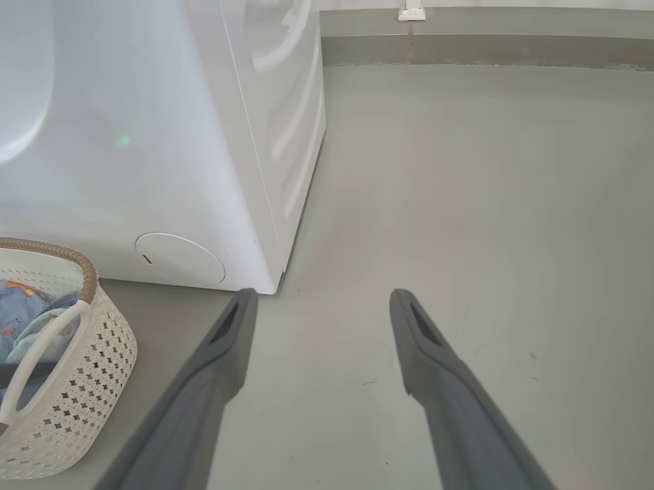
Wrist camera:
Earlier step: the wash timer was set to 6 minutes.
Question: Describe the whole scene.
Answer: A white front-loading appliance, likely a washing machine, stands at the upper left on a plain grey floor. A cream perforated basket with a brown rim holds some bluish fabric at the lower left. Two dark gripper fingers reach in from the bottom, and most of the floor on the right is bare.

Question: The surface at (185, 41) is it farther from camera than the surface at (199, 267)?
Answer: No

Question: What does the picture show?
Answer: A robot gripper's view of a grey floor with a white appliance and a basket of laundry on the left.

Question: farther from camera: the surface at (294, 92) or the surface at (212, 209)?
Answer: The surface at (294, 92)

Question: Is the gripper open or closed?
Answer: Open

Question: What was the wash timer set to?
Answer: The wash timer was set to 6 minutes.

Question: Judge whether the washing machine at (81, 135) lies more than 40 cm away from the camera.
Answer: No

